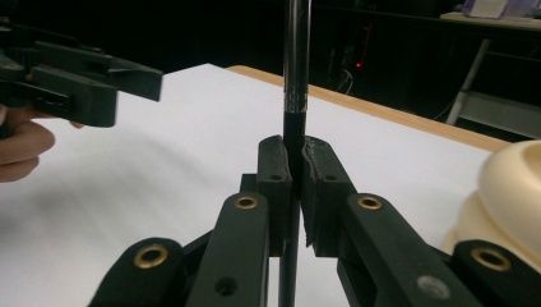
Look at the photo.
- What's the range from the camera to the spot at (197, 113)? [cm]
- Depth: 42.4 cm.
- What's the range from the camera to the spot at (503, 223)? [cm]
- Depth: 14.2 cm.
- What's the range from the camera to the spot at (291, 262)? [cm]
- Depth: 10.6 cm.
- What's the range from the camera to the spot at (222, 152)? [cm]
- Depth: 33.3 cm.
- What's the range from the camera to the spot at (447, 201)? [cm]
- Depth: 26.8 cm.
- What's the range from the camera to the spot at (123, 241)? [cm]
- Depth: 22.1 cm.
